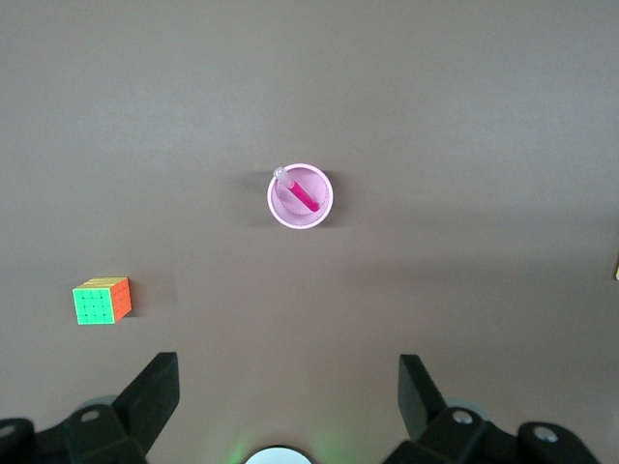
the pink marker forward offset from the gripper tips along the tool axis (millimetres) = 346
fingertip-to-pink marker lateral offset (millimetres) = left 32
EE-frame vertical error the pink marker (millimetres) = up 115
